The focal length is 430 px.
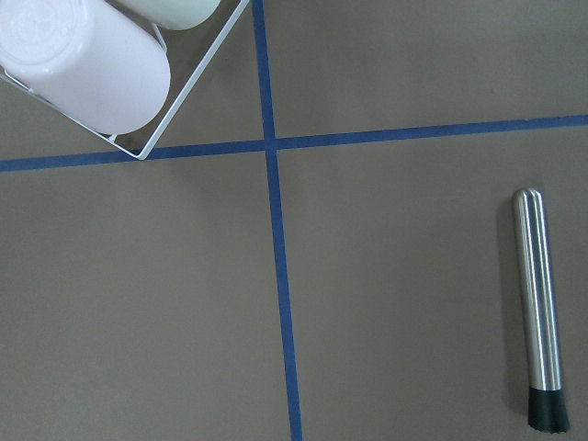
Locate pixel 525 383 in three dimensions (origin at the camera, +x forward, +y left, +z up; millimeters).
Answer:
(386, -209, -146)

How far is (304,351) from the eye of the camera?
37.8cm

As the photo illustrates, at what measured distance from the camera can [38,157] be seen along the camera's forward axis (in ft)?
1.211

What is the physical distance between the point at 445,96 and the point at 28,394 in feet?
1.478

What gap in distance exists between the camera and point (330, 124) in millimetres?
382

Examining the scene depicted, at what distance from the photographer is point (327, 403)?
0.378 metres

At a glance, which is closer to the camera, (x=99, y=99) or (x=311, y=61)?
(x=99, y=99)

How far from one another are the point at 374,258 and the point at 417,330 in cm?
7.5

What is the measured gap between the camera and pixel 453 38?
0.389 meters

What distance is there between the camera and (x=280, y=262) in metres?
0.378

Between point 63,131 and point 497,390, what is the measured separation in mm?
448

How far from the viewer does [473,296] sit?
0.386 m

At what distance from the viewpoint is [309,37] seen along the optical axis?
0.382 metres

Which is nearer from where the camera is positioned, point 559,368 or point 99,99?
point 99,99

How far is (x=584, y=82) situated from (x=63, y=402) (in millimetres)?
549

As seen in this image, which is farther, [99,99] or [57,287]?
[57,287]

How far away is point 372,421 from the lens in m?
0.379

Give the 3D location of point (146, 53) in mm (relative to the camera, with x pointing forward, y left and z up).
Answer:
(261, 90, 104)

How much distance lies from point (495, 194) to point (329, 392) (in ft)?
0.764

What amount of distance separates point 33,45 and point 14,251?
0.223 meters

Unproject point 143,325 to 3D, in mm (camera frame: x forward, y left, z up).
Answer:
(371, 131, -89)
